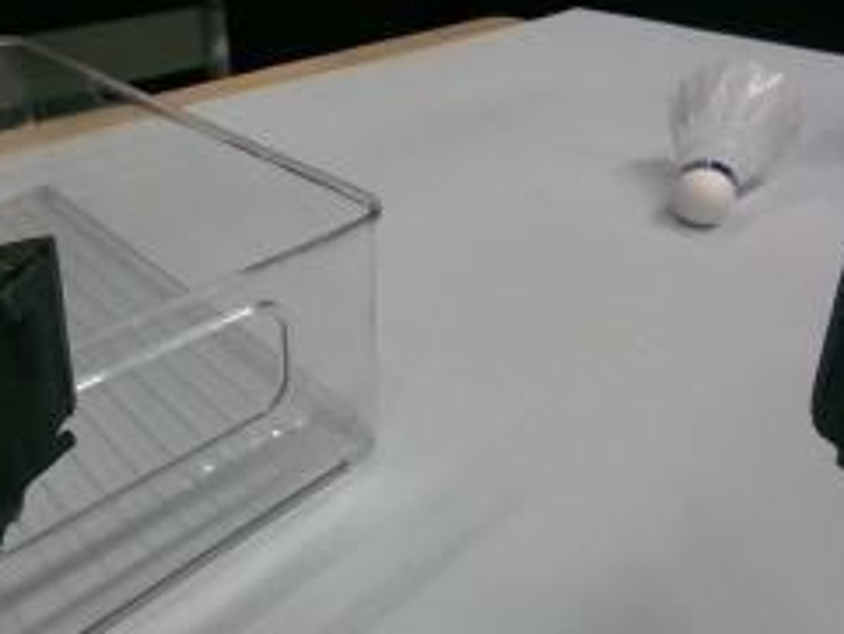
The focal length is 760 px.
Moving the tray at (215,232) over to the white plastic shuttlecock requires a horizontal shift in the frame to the right.
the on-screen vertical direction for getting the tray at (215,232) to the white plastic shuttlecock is up
